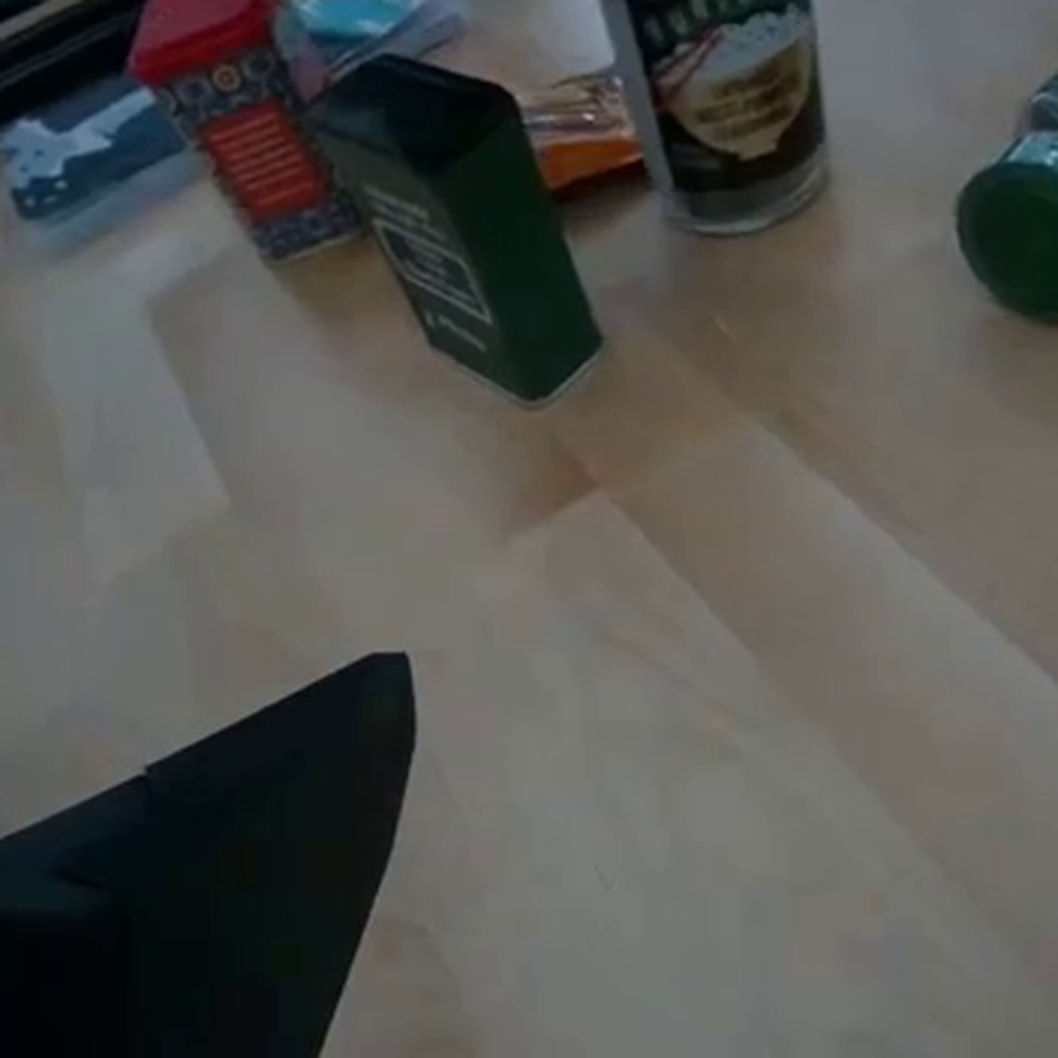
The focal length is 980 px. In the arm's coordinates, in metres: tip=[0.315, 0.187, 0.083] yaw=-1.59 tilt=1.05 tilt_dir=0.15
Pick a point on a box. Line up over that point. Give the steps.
Box: pixel (458, 223)
Going straight down, the gripper lands at: (843, 919)
Gap right in the picture ~ -0.066 m
Gap up in the picture ~ 0.149 m
Picture right, in the arm's axes = (cos(yaw), sin(yaw)) = (cos(-1.59), sin(-1.59)) = (-0.019, -1.000)
Picture up, in the arm's axes = (-sin(yaw), cos(yaw)) = (1.000, -0.019)
Move = gap right * picture right + gap up * picture up = -0.066 * (-0.019, -1.000) + 0.149 * (1.000, -0.019) = (0.150, 0.063) m
New position = tip + move = (0.315, 0.187) + (0.150, 0.063) = (0.465, 0.250) m
Distance to move = sqrt(0.150**2 + 0.063**2) = 0.163 m
Lined up before the move (within 0.02 m)? 0.163 >= 0.02, so no
